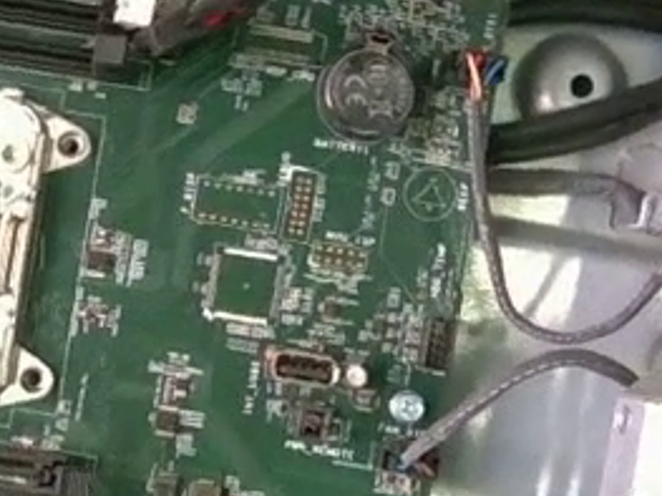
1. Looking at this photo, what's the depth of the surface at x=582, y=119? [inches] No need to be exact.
about 10 in
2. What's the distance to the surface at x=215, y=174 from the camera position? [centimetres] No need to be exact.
about 23 cm
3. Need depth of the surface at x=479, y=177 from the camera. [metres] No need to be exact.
about 0.23 m
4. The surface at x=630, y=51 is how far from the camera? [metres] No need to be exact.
about 0.27 m
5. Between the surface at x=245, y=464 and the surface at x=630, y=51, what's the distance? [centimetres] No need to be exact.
about 14 cm
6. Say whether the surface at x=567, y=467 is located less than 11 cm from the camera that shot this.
no
